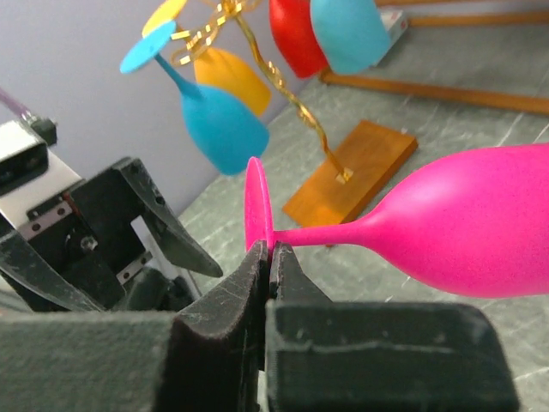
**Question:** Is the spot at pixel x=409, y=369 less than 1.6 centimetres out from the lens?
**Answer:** no

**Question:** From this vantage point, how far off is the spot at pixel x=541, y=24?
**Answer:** The spot at pixel x=541, y=24 has a depth from the camera of 55.0 centimetres.

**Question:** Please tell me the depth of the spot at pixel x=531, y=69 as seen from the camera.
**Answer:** The camera is separated from the spot at pixel x=531, y=69 by 51.8 centimetres.

